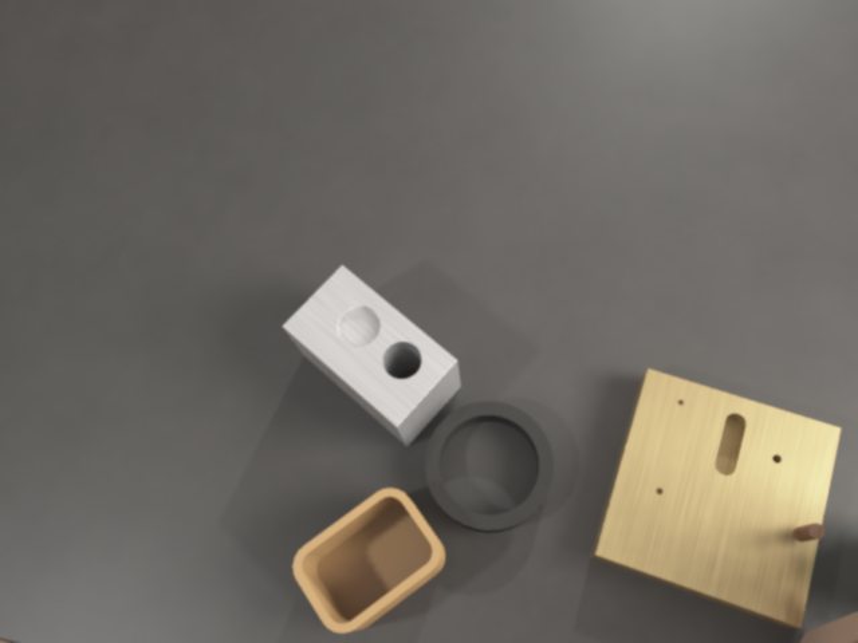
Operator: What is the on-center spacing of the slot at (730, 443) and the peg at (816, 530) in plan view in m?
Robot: 0.077
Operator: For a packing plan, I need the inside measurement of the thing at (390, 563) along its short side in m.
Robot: 0.055
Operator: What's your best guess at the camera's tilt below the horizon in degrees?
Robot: 70
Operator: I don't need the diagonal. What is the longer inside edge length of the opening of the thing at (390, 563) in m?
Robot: 0.084
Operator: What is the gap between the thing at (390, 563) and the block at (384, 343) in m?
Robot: 0.041
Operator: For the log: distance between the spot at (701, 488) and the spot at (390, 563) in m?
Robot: 0.238
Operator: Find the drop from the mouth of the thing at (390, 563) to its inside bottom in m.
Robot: 0.052
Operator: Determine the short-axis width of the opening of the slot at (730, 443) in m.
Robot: 0.015
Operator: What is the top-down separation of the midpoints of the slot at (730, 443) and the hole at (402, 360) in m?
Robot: 0.248
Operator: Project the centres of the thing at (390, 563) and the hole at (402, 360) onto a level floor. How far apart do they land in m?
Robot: 0.141
